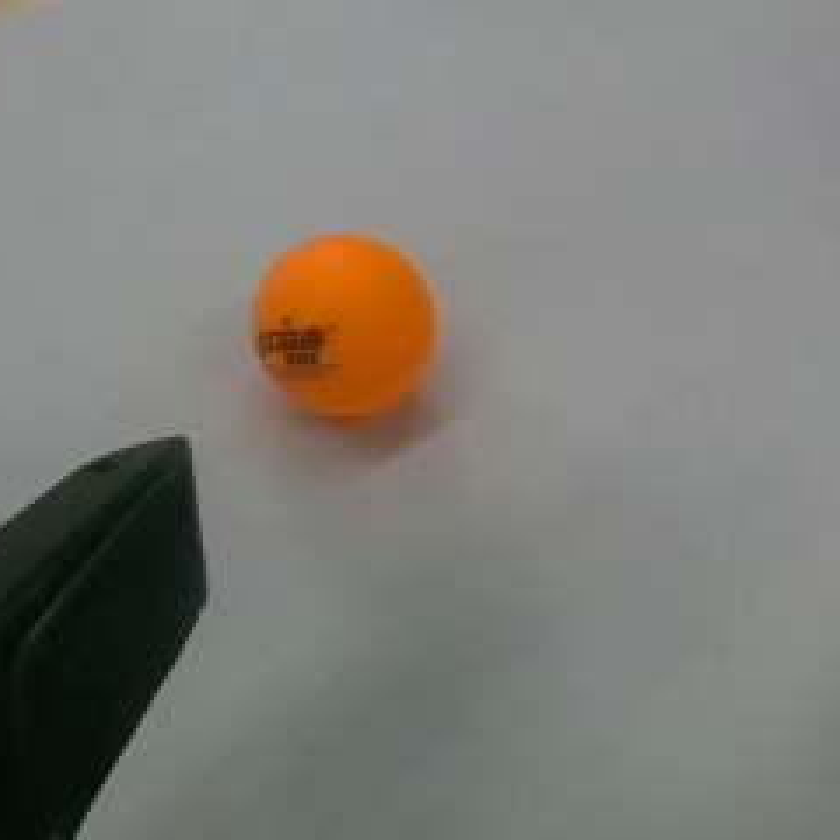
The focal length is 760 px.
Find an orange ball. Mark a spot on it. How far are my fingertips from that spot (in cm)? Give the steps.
Where the fingertips would meet: at (534, 470), depth ≈ 11.4 cm
Orange ball: at (341, 302), depth ≈ 15.2 cm
Forward = object depth − fingertip depth = 15.2 − 11.4 = 3.8 cm
Right of the fingertips ≈ -3.5 cm
Down from the fingertips ≈ -3.1 cm
Straight-line distance = √(forward² + right² + down²) = √(3.8² + (-3.5)² + (-3.1)²) = 6.0 cm
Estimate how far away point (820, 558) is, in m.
0.170
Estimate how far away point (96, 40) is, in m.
0.260
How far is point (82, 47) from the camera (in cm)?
25.7
